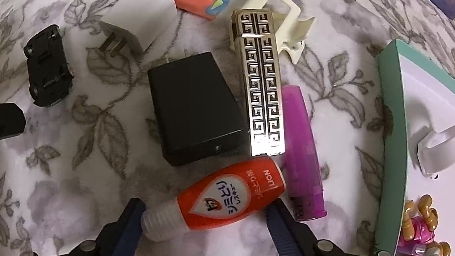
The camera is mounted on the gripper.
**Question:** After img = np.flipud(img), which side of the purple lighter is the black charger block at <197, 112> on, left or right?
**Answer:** left

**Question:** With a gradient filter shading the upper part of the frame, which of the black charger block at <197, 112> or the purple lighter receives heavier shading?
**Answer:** the black charger block

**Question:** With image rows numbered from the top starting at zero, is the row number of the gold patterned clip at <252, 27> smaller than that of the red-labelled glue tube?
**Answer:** yes

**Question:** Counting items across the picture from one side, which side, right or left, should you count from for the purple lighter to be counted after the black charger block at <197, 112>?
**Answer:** left

